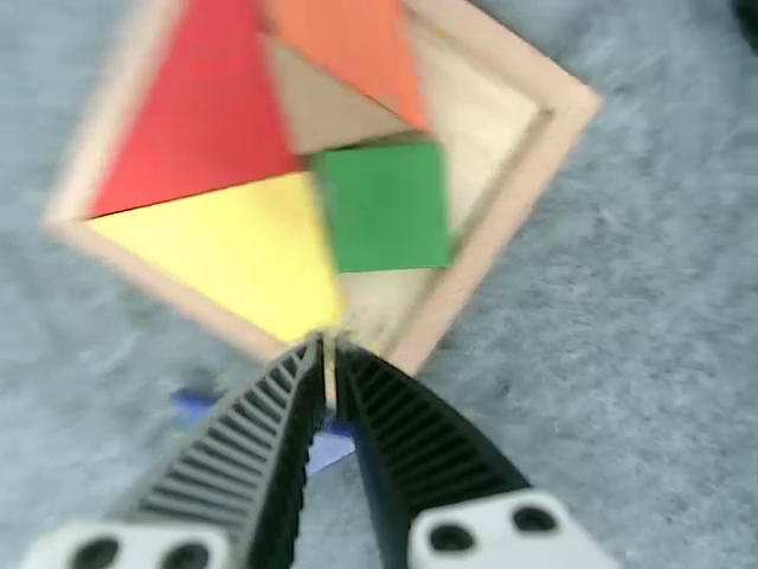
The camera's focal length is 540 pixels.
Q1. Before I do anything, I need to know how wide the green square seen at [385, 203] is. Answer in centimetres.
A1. The green square seen at [385, 203]: about 3.3 cm.

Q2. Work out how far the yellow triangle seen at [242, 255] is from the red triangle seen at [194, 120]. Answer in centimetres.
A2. Roughly 3.7 cm in a straight line.

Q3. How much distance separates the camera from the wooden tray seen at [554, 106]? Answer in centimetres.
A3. Looks like 13.5 cm.

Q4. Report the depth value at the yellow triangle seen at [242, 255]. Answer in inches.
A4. I'd estimate 5.9 in.

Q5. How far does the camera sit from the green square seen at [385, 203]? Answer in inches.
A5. Looks like 5.7 in.

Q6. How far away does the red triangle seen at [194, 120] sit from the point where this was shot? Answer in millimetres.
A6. It's 140 mm away.

